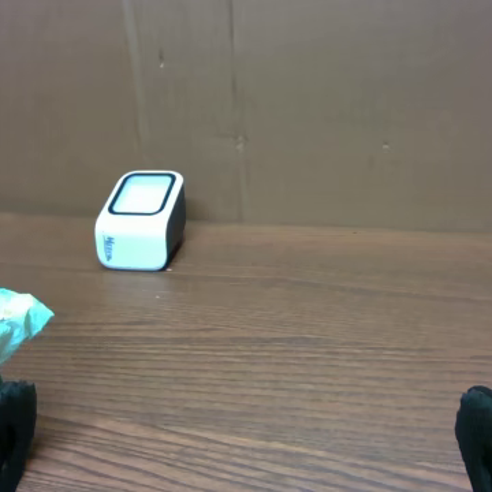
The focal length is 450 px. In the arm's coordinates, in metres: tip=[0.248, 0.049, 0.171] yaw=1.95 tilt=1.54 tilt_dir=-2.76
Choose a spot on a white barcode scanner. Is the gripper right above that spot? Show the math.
White barcode scanner: at (140, 220)
Spot straight below the gripper: below the picture
Offset right in the picture ≈ -0.131 m
Offset up in the picture ≈ 0.401 m
Picture right, in the arm's axes = (cos(yaw), sin(yaw)) = (cos(1.95), sin(1.95)) = (-0.370, 0.929)
Picture up, in the arm's axes = (-sin(yaw), cos(yaw)) = (-0.929, -0.370)
Move = offset right * picture right + offset up * picture up = -0.131 * (-0.370, 0.929) + 0.401 * (-0.929, -0.370) = (-0.324, -0.270) m
Target = tip + move = (0.248, 0.049) + (-0.324, -0.270) = (-0.076, -0.221) m
Distance to move = sqrt((-0.324)^2 + (-0.270)^2) = 0.422 m
Lined up (within 0.02 m)? 0.422 >= 0.02, so no
